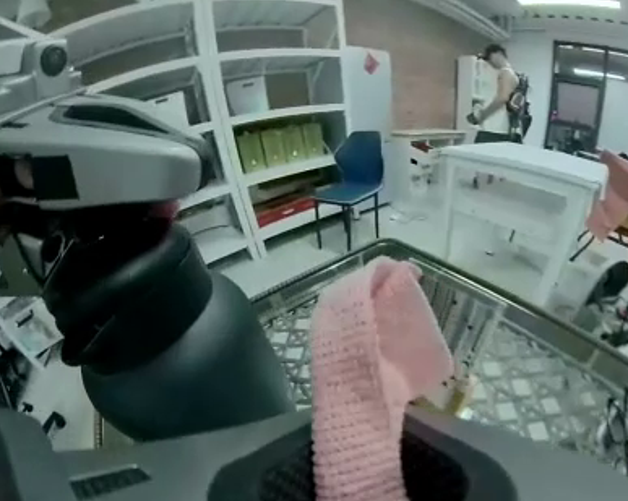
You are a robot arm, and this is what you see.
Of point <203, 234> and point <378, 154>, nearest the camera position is point <378, 154>.
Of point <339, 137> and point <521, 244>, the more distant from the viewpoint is point <339, 137>.
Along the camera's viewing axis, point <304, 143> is 2.06 meters out.
